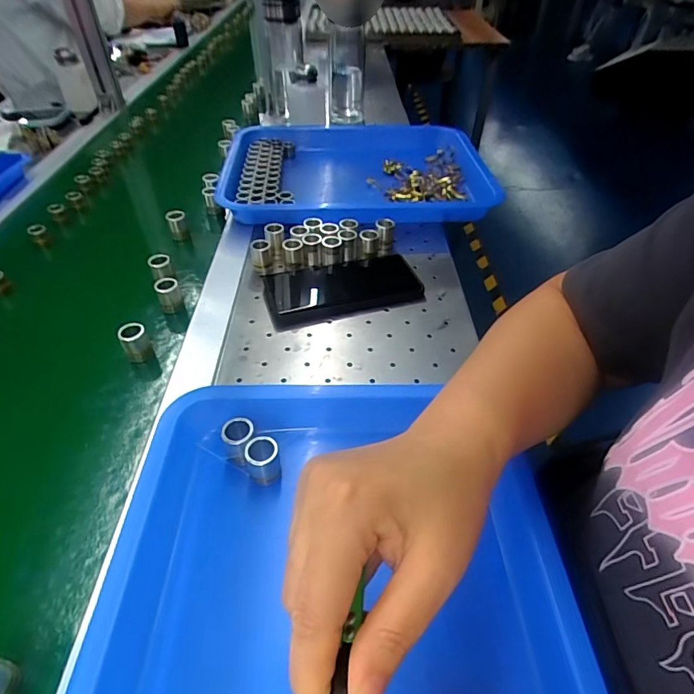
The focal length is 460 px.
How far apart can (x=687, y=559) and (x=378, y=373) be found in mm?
255

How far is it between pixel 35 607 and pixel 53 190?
547mm

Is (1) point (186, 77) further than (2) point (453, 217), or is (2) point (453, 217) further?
(1) point (186, 77)

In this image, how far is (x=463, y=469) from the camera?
0.190 meters

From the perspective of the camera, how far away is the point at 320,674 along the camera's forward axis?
15.3cm

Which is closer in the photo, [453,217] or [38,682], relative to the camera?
[38,682]

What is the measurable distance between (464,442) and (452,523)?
0.140 feet

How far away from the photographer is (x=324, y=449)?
0.354 meters

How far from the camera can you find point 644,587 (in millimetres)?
213

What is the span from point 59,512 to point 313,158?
2.091 ft

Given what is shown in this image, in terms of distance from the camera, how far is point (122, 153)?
79.6cm

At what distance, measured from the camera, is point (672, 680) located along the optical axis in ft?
0.640

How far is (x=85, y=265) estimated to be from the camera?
0.649 metres

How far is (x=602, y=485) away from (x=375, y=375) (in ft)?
0.668

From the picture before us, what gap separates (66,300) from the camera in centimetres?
61.8

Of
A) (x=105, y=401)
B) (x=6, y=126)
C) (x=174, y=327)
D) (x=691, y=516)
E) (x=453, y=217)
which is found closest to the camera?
(x=691, y=516)

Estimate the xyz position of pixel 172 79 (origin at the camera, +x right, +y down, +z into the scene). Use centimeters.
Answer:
(-39.5, -60.4, 102.9)

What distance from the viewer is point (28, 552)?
0.303 m

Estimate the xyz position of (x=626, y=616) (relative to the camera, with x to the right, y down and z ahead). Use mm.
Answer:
(137, 132, 223)

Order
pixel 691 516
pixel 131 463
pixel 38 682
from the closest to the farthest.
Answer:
pixel 691 516, pixel 38 682, pixel 131 463

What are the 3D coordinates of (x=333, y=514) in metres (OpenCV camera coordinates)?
(-0.005, 0.061, 0.165)

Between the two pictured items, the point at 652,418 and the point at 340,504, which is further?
the point at 652,418

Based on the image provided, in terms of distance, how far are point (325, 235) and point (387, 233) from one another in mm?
79
